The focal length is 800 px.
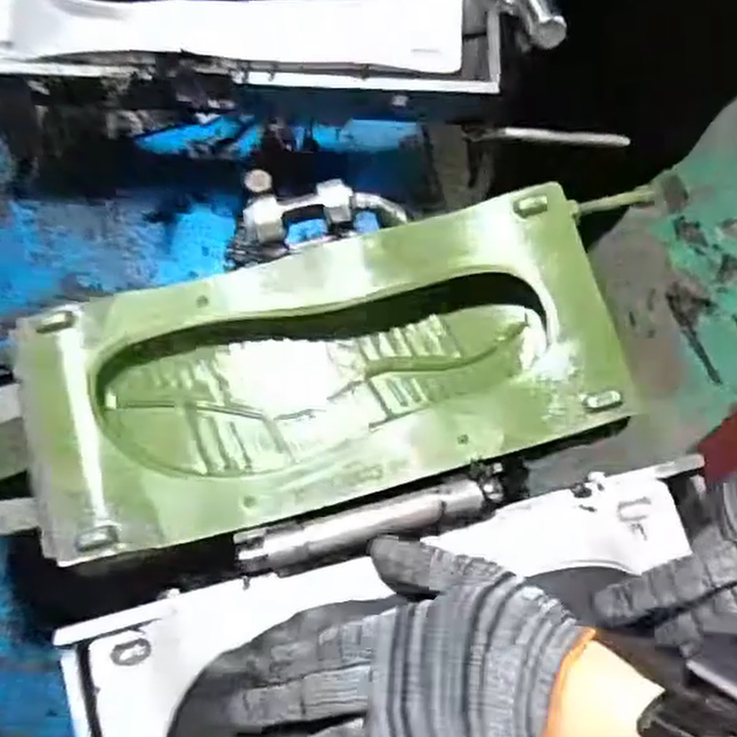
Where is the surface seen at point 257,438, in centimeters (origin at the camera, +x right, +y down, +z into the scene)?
(-7.5, 4.8, 54.5)

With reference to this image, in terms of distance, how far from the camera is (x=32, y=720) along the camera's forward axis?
637 millimetres

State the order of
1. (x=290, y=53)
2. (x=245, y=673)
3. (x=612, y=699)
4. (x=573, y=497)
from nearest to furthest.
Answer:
(x=612, y=699)
(x=245, y=673)
(x=573, y=497)
(x=290, y=53)

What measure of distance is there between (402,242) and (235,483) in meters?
0.193

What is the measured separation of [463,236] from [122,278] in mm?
350

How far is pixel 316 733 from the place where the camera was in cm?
42.5

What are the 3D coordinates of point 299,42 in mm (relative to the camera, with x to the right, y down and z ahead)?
(-50, -237, 595)

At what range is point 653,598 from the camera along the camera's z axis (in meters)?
0.434

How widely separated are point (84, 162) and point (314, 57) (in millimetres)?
294

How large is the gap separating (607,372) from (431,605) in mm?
185

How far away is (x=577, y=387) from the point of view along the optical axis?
0.505m

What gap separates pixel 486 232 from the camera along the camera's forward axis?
54.1cm

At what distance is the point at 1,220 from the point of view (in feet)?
2.512

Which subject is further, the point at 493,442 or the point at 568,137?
the point at 568,137

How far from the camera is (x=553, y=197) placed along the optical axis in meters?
0.544

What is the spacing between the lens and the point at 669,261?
1491mm

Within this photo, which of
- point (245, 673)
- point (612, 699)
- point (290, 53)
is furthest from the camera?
point (290, 53)

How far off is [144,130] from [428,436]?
44.7cm

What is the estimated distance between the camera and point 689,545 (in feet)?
1.557

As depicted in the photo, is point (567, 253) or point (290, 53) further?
point (290, 53)

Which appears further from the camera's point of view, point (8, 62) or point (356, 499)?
point (8, 62)

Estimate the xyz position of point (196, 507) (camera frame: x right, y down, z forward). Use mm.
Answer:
(-107, 86, 498)

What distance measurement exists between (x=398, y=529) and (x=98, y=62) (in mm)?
408
